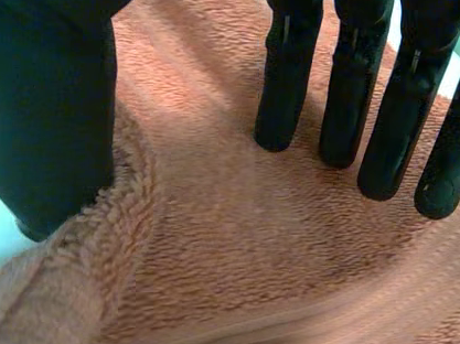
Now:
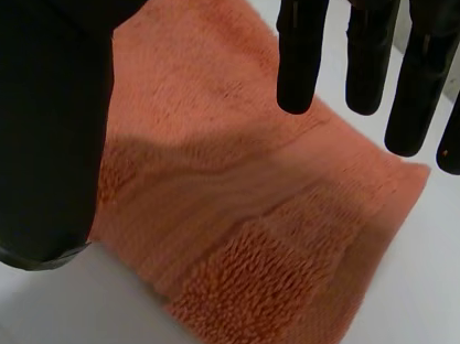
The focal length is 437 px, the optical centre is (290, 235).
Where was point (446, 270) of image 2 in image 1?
out of view
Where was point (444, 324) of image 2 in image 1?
out of view
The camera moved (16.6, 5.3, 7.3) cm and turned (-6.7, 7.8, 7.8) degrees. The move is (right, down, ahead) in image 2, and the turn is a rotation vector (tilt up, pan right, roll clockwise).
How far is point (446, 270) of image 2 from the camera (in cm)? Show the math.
Match in image 1: out of view, so can't triangulate
Depth by eye: about 25.2 cm
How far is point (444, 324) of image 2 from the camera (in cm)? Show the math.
Match in image 1: out of view, so can't triangulate
Depth by eye: about 21.7 cm
